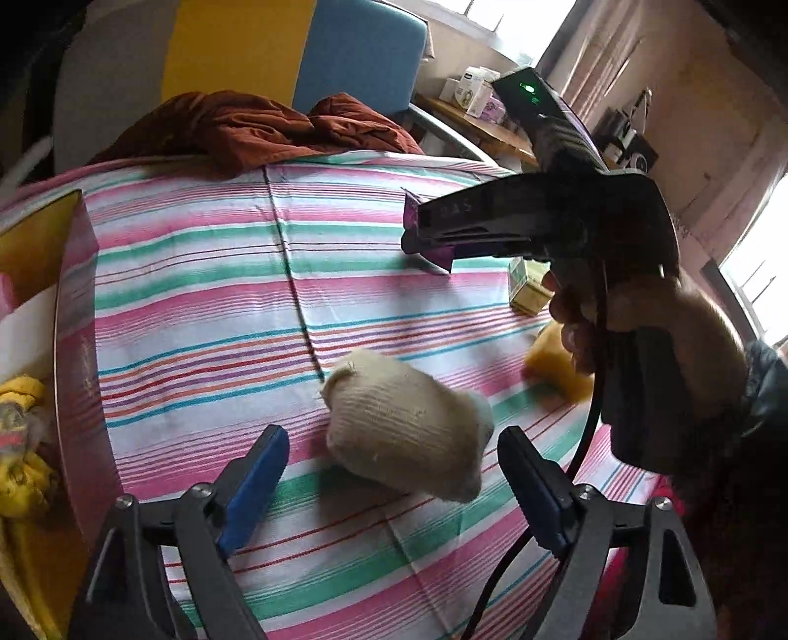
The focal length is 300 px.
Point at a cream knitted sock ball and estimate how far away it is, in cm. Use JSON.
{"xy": [408, 423], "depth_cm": 10.5}
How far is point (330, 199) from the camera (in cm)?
26.0
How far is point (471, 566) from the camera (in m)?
0.120
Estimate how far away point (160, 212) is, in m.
0.181
